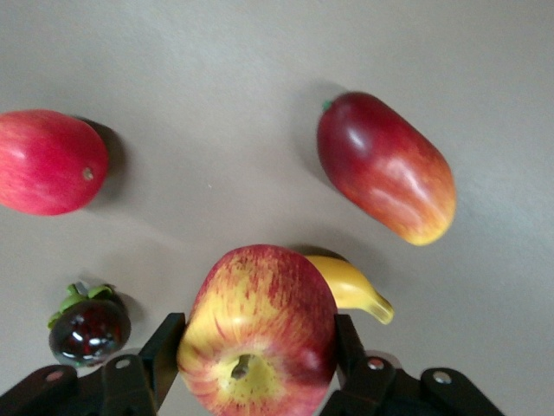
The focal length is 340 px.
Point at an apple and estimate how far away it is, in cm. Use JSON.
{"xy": [256, 350], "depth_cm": 12.2}
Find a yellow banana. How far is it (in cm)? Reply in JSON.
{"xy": [352, 290], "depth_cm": 26.4}
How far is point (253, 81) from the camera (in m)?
0.253
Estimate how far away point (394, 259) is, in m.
0.286
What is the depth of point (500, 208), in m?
0.268
